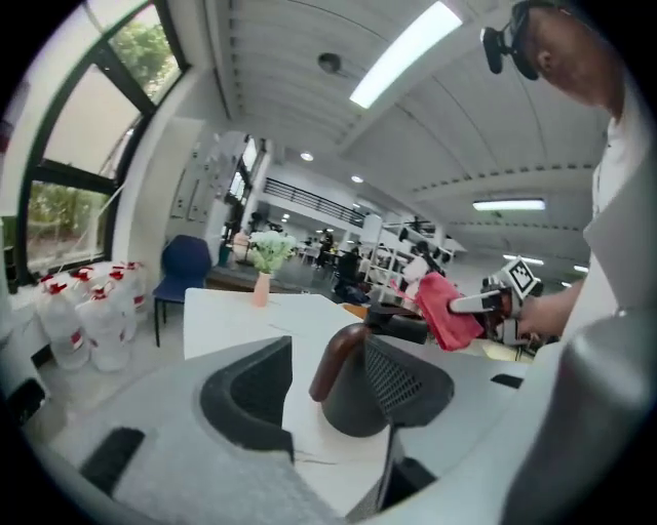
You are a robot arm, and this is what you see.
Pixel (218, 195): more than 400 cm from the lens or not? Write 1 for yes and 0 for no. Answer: 0
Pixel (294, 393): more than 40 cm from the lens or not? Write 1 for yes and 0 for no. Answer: 0
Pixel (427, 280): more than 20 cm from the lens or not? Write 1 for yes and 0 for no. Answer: 1
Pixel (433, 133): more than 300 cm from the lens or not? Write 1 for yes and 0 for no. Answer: 0
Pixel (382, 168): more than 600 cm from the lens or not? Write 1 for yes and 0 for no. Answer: 0
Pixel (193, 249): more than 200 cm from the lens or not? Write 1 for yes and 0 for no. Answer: 0
